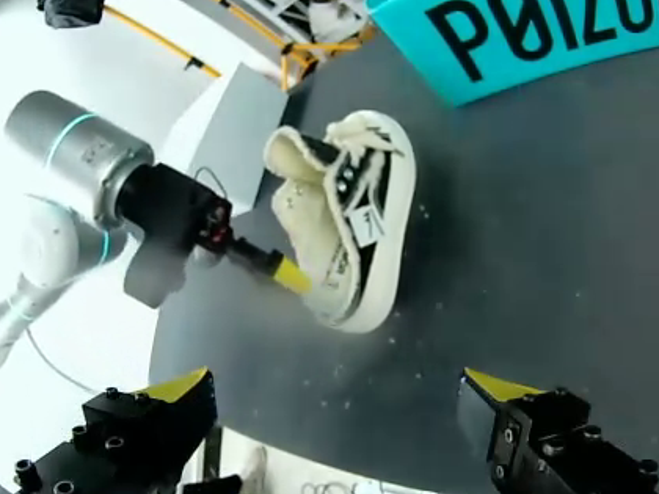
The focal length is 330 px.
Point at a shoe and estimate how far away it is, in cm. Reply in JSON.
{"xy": [344, 212], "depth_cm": 29.3}
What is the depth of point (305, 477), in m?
1.176
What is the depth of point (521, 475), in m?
0.053
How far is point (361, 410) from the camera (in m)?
0.297
